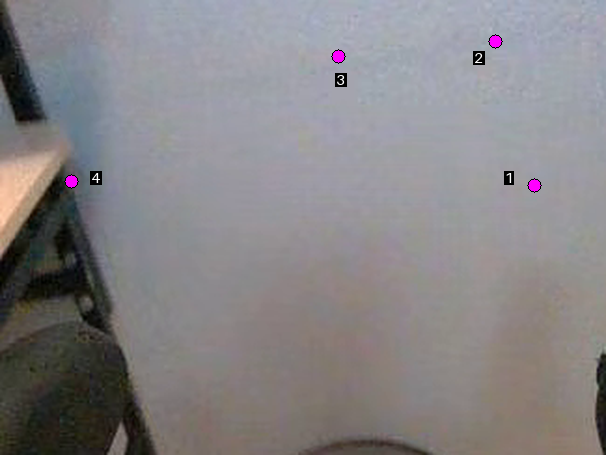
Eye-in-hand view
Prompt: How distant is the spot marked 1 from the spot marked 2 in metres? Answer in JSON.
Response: {"answer_m": 0.149}

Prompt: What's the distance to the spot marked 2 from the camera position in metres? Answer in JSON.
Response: {"answer_m": 0.696}

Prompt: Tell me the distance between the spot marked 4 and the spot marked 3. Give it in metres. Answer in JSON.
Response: {"answer_m": 0.276}

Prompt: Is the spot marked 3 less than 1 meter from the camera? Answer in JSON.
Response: {"answer": true}

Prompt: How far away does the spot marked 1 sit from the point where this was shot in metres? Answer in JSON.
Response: {"answer_m": 0.759}

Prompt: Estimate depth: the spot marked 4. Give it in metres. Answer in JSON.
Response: {"answer_m": 0.736}

